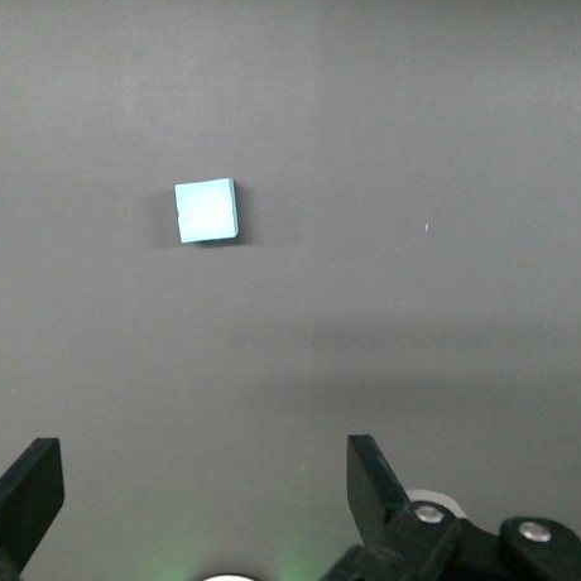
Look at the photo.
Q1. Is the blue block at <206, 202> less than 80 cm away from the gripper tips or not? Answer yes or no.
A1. Yes

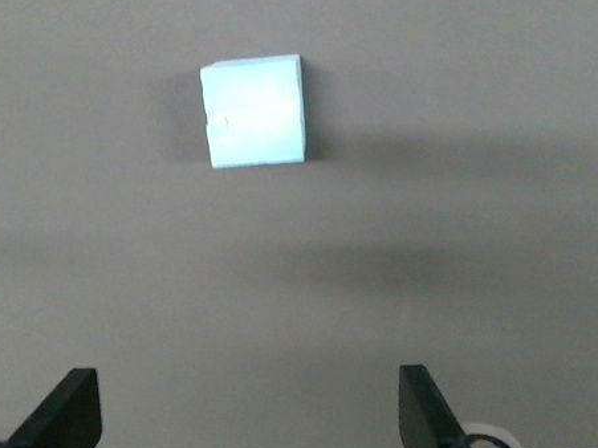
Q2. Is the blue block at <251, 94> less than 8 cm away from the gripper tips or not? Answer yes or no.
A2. No

